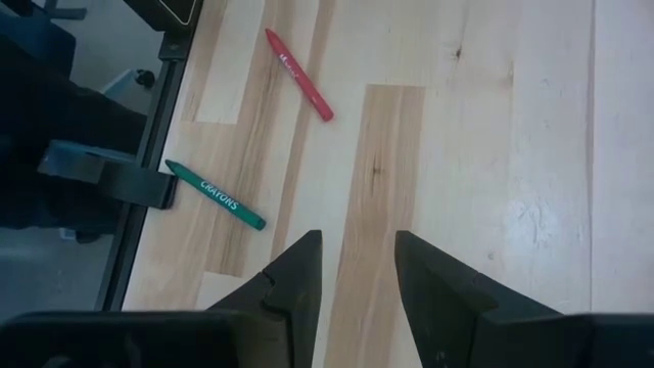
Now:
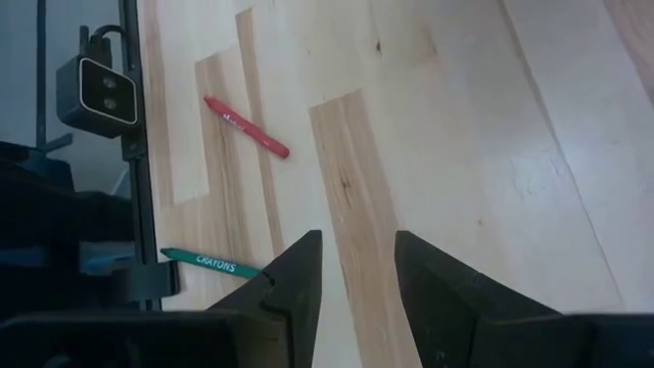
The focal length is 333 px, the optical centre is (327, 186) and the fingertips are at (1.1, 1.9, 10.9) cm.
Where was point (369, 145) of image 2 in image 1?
[413, 143]
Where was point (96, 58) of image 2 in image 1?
out of view
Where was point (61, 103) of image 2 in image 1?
out of view
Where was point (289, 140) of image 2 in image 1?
[336, 105]
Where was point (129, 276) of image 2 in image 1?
[122, 172]
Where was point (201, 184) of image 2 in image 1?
[231, 112]
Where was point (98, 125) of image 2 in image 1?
[151, 11]
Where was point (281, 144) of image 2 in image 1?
[328, 107]
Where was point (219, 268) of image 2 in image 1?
[220, 201]
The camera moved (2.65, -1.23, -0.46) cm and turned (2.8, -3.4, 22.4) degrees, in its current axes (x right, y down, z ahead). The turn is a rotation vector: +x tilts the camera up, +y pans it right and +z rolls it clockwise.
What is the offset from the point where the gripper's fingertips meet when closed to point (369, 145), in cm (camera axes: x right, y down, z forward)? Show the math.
Match in image 1: (413, 143)
Lens distortion: small
With the camera's turn undone = (413, 143) rotated by (-2.8, 3.4, -22.4) degrees = (413, 125)
Disparity in x = 413 − 369 = 44 px
Pixels from centre = 413 − 327 = 86 px
Depth = (focal length × move right − pixels from centre × move ahead) / disparity = (333 × 2.65 − 86 × (-0.46)) / 44 = (882.45 − (-39.56)) / 44 = 922.01 / 44 = 21.0 cm
Right of the camera = (x − centre x) × depth / focal length = (369 − 327) × 21.0 / 333 = 2.6 cm
Down from the camera = (y − centre y) × depth / focal length = (145 − 186) × 21.0 / 333 = -2.6 cm
From the fingertips = (right, down, depth) − fingertips = (2.6, -2.6, 21.0) − (1.1, 1.9, 10.9) = (1.5, -4.5, 10.1) cm
Would closing now pinch that exact spot? no
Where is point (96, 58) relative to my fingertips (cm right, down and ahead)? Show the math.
Match in image 1: out of view, so can't triangulate
Depth by eye ≈ 25.8 cm
Right of the camera ≈ -18.1 cm
Down from the camera ≈ -10.1 cm
From the fingertips = (right, down, depth) − fingertips = (-18.1, -10.1, 25.8) − (1.1, 1.9, 10.9) = (-19.2, -12.0, 14.9) cm
Would closing now pinch that exact spot? no
